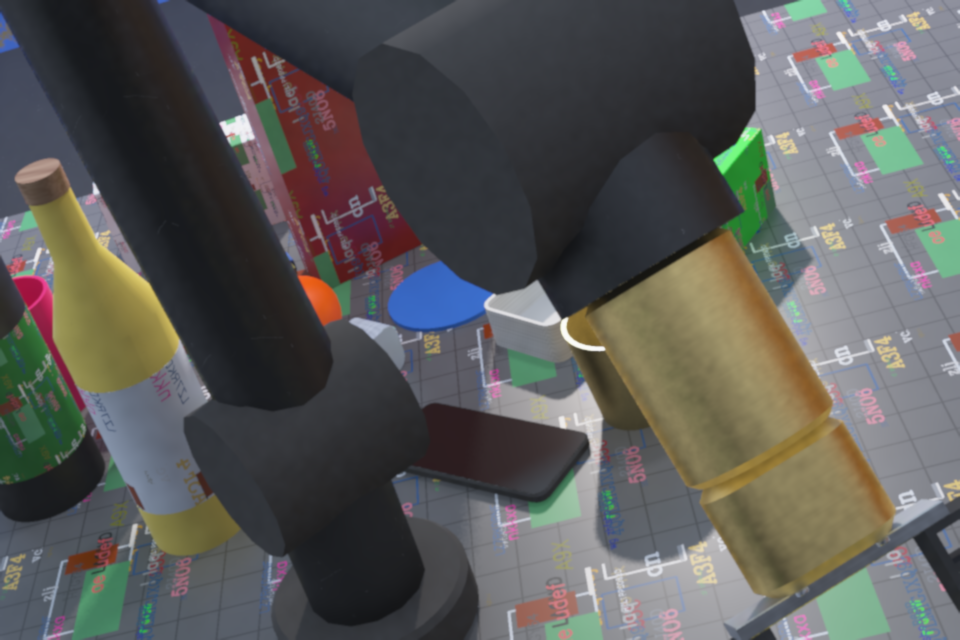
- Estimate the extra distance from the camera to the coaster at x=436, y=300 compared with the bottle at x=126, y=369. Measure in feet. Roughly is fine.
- 1 foot.
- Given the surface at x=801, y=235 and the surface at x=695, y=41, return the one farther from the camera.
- The surface at x=801, y=235.
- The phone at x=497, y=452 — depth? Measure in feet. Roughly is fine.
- 4 feet.
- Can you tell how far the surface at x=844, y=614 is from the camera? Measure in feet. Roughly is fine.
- 3 feet.
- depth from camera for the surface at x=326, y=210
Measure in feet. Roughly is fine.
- 5 feet.
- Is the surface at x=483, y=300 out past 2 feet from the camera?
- Yes.
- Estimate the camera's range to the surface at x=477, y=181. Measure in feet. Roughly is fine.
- 2 feet.
